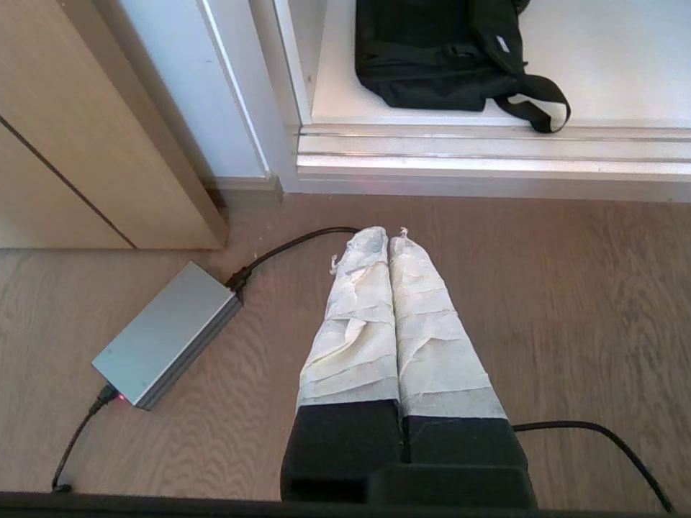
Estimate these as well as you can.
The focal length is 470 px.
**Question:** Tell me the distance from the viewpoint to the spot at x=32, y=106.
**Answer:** 19.6 in.

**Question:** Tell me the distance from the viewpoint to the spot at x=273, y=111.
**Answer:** 26.8 in.

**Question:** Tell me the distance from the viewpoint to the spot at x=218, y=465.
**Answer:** 26.8 in.

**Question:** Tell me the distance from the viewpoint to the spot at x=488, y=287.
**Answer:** 30.5 in.

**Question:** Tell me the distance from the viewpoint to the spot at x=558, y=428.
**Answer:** 26.5 in.

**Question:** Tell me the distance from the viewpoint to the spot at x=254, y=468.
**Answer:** 26.6 in.

